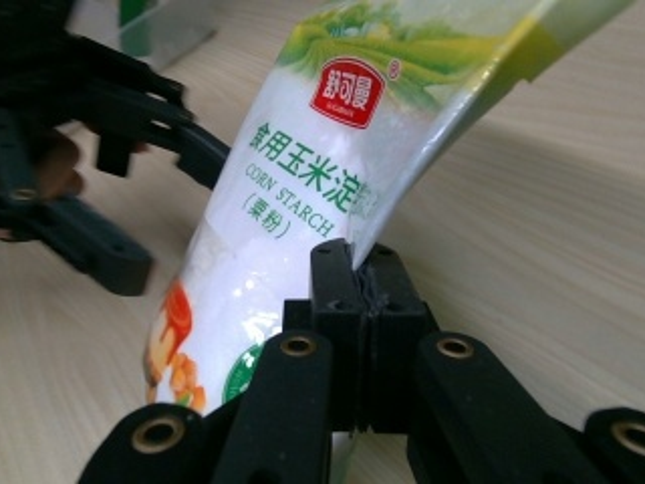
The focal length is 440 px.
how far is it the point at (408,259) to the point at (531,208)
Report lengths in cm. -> The point at (531,208) lies at a distance from the point at (408,259) of about 6.6 centimetres.
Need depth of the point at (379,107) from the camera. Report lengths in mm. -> Along the camera's viewing axis, the point at (379,107) is 108 millimetres out.
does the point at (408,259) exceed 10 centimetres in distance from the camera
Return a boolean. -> true
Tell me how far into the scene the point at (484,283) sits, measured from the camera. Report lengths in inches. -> From where the picture was taken, the point at (484,283) is about 8.1 inches away.
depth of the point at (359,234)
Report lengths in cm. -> The distance from the camera to the point at (359,234) is 10.0 centimetres.
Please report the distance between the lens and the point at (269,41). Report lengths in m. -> The point at (269,41) sits 0.394 metres from the camera.
